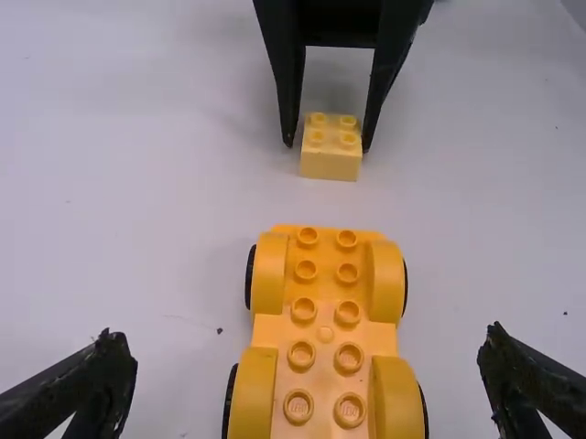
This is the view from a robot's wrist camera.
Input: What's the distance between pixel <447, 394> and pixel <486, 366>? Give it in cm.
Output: Best guess: 5.3 centimeters.
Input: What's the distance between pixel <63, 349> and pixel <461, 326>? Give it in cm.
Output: Best guess: 16.3 centimeters.
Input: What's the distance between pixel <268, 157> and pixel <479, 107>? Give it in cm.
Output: Best guess: 16.1 centimeters.
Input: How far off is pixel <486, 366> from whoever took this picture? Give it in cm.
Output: Approximately 9.2 centimeters.
